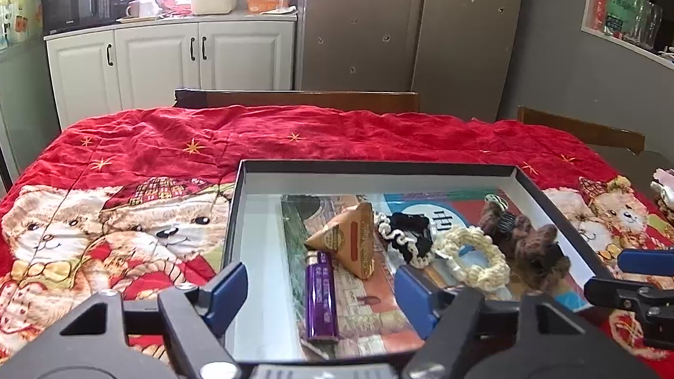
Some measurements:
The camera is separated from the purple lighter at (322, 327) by 0.22 meters.
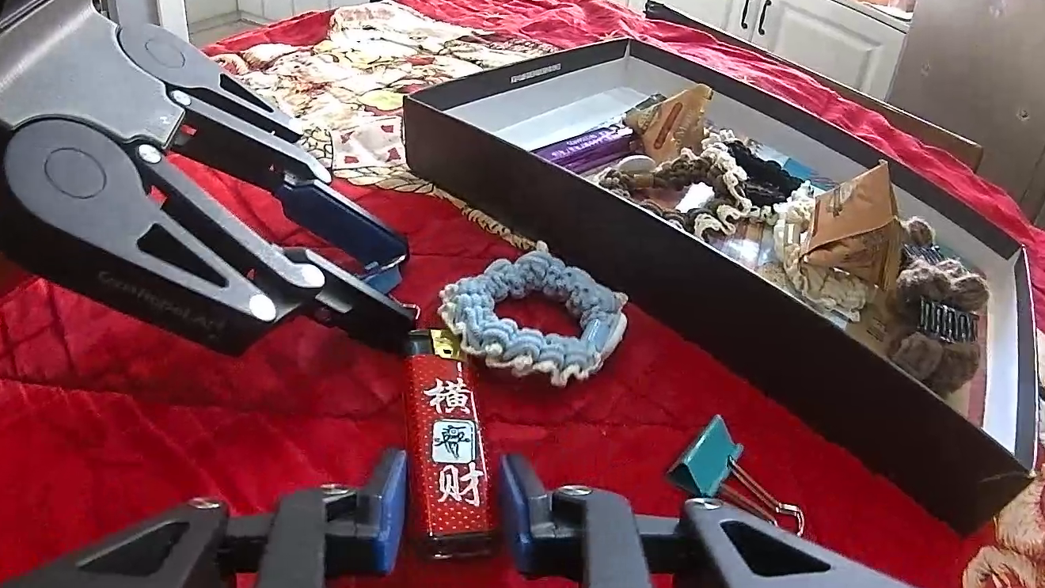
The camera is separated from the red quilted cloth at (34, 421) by 0.17 meters.
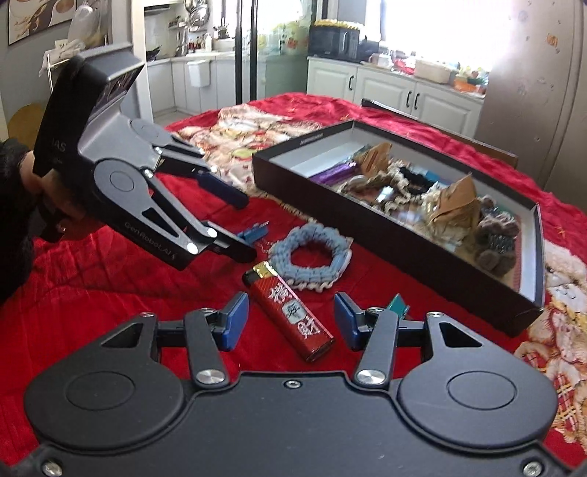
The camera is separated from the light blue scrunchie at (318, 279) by 0.20 meters.
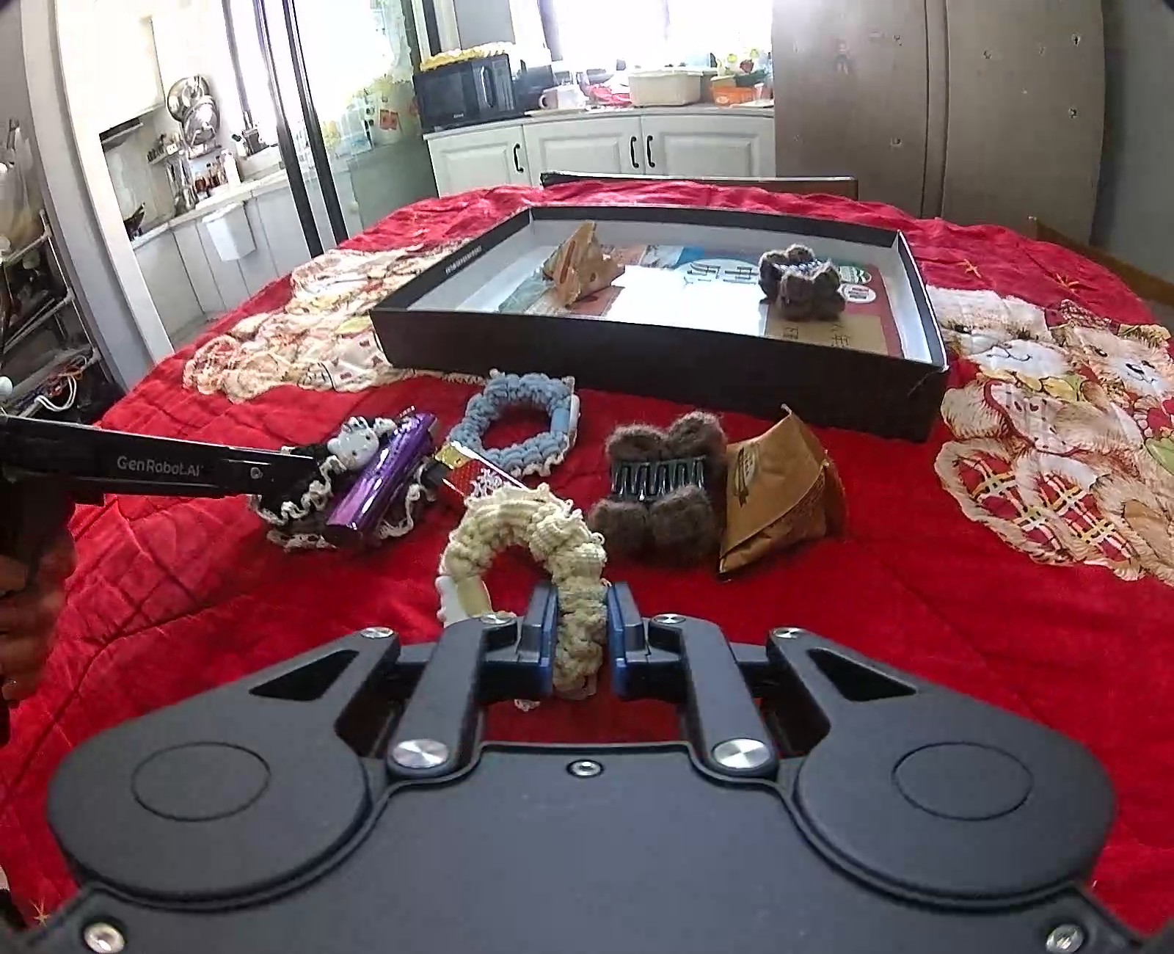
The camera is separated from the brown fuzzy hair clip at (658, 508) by 0.18 meters.
